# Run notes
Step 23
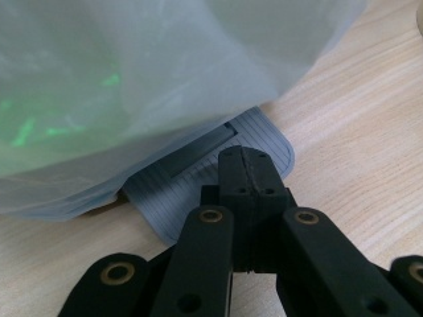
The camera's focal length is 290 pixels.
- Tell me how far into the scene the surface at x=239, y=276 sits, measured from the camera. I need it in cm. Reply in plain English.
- Around 10.6 cm.
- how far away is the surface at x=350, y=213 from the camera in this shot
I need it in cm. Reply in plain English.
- About 12.1 cm from the camera.
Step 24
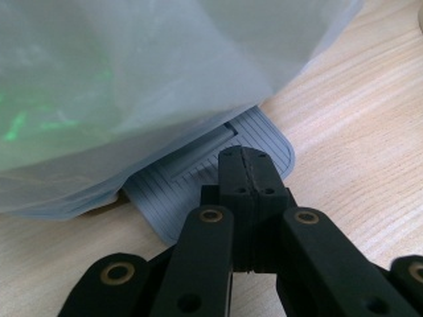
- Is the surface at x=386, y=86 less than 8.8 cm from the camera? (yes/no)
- no
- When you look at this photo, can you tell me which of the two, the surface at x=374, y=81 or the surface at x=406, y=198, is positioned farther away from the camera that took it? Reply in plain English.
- The more distant is the surface at x=374, y=81.
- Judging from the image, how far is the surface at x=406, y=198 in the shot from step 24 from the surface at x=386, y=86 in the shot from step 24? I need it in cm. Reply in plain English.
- Best guess: 7.1 cm.
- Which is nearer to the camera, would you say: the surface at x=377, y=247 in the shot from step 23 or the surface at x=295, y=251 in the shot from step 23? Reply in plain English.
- the surface at x=295, y=251 in the shot from step 23
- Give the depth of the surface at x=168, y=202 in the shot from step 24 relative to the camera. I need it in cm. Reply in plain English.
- Depth: 11.7 cm.
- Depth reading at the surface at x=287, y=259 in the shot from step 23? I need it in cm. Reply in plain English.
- Depth: 7.3 cm.
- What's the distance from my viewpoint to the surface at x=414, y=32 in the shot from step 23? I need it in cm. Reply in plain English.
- 19.2 cm from the camera.
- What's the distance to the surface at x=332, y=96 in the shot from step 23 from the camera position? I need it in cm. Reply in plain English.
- The camera is 15.5 cm from the surface at x=332, y=96 in the shot from step 23.
